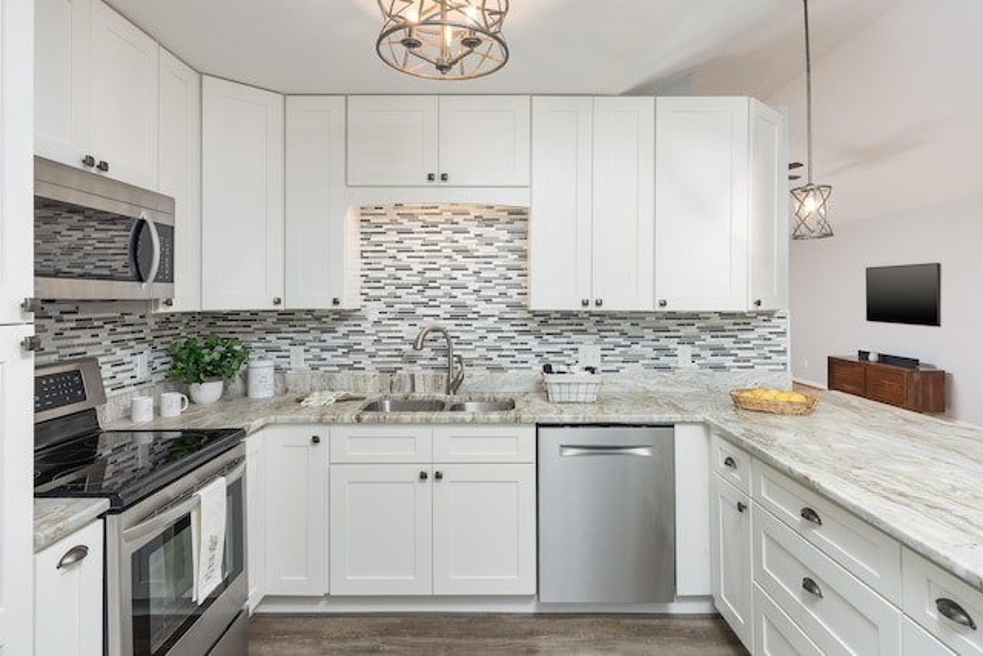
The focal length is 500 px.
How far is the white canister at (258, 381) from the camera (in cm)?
263.7
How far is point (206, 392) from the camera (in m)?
2.475
